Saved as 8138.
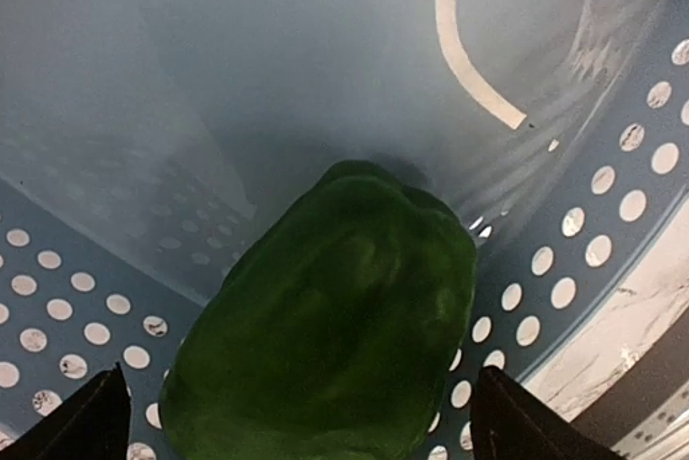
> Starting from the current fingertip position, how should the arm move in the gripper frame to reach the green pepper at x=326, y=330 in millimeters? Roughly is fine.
6 millimeters right, 13 millimeters up and 9 millimeters forward
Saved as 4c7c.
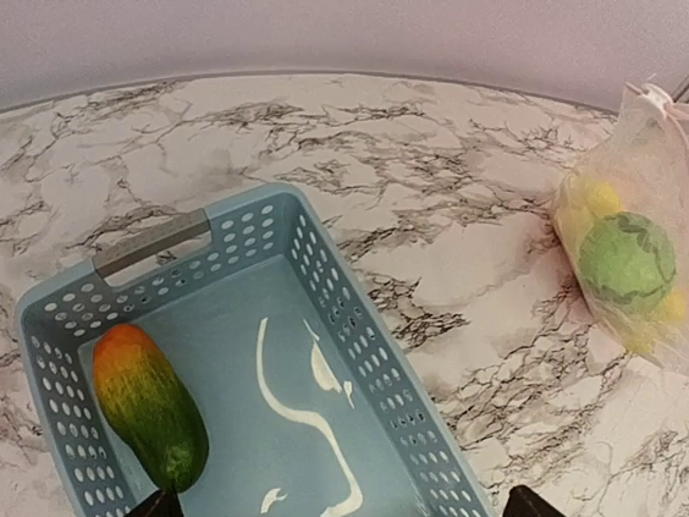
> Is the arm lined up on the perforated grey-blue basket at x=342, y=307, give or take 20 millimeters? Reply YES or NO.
NO
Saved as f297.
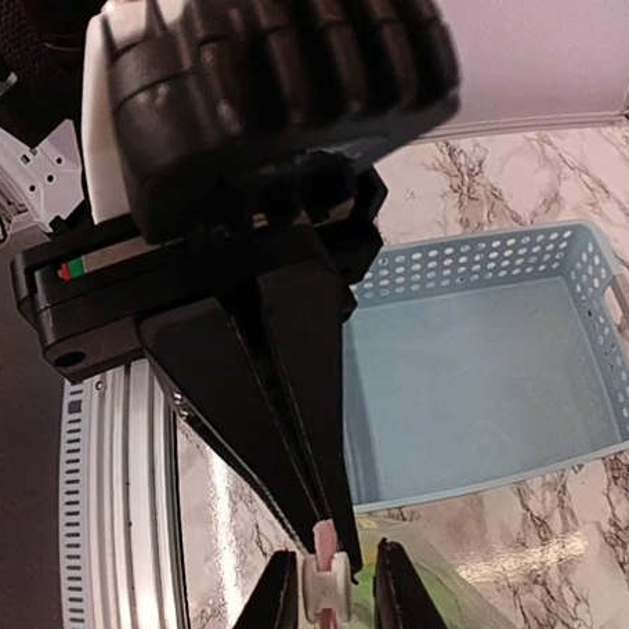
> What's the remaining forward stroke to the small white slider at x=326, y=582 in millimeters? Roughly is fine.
approximately 6 millimeters
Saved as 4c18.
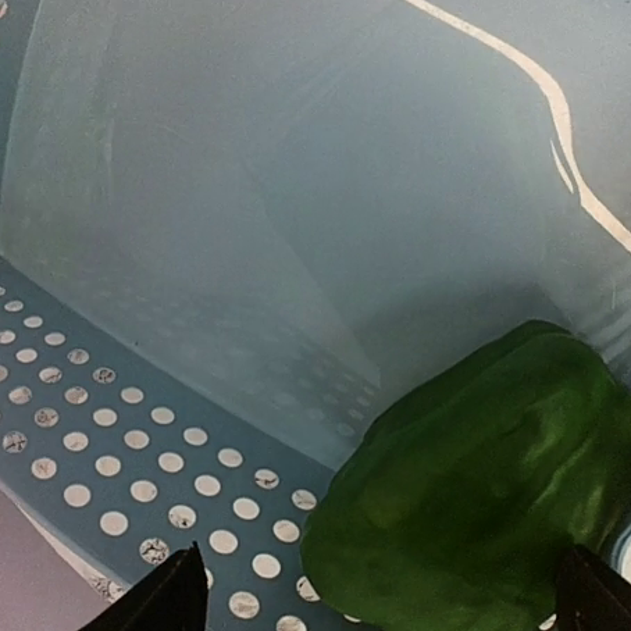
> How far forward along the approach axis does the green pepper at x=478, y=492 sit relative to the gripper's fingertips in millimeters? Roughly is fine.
approximately 7 millimeters
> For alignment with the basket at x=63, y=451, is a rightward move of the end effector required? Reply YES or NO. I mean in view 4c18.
NO
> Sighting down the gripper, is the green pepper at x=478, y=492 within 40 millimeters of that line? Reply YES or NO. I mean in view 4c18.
YES
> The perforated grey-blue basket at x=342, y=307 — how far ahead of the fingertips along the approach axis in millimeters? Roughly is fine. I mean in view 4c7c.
approximately 188 millimeters
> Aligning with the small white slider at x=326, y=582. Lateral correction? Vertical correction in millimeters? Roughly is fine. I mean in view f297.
1 millimeter left and 14 millimeters down
